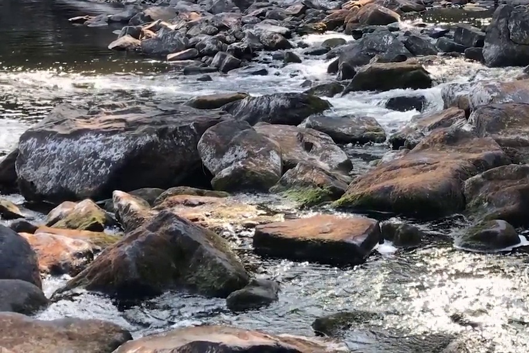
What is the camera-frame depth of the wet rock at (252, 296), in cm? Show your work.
Edge pixels: (226, 299), (279, 289)
True size across the line of sight ~ 28.7 cm
Apparent size = sqrt((279 - 226)**2 + (299 - 289)**2) = 54 px
Focal length ~ 850 px
Distance = focal length * true size / apparent size = 850 * 28.7 / 54 = 451.8 cm
